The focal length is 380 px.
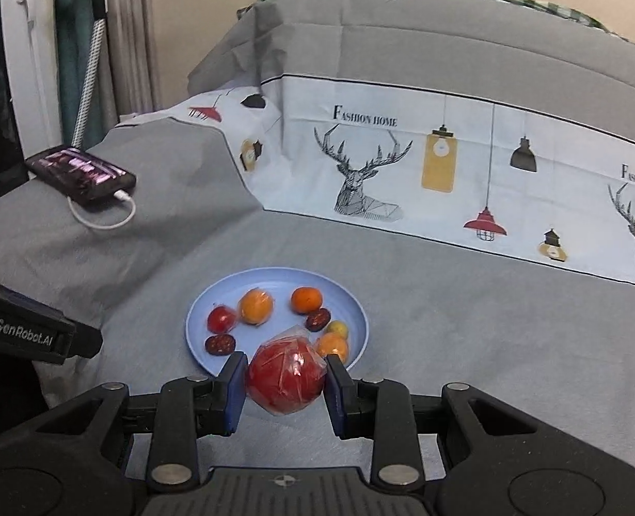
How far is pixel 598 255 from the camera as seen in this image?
58.7cm

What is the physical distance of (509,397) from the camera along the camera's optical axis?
0.351 m

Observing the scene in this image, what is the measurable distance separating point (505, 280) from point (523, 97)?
1.228ft

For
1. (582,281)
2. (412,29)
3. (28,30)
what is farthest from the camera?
(28,30)

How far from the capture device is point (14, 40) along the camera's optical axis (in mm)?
709

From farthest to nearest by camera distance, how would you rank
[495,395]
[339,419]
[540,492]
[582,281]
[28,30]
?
[28,30] > [582,281] > [495,395] > [339,419] > [540,492]

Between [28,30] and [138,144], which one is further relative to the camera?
[28,30]

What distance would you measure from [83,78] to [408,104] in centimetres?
75.7

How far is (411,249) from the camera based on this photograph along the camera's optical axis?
602 millimetres

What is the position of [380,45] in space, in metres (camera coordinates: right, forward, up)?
(0.132, 0.680, 0.424)

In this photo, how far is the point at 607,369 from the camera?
0.378m

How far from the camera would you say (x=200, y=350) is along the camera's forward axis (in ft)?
1.256

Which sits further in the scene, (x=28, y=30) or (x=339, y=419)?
(x=28, y=30)

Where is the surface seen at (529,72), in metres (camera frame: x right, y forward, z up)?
(0.425, 0.614, 0.367)

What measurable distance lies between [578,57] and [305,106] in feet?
1.950

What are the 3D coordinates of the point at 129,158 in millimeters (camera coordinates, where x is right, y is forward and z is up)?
(-246, 455, 134)

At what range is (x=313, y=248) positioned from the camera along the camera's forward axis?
58.8 cm

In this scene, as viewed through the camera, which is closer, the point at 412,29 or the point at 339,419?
the point at 339,419

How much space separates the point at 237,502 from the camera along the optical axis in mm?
49

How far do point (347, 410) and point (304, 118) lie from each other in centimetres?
71.9

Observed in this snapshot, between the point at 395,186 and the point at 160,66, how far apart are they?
0.846 m

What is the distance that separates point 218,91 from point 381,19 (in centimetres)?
37.9

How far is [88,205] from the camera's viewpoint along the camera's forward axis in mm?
357
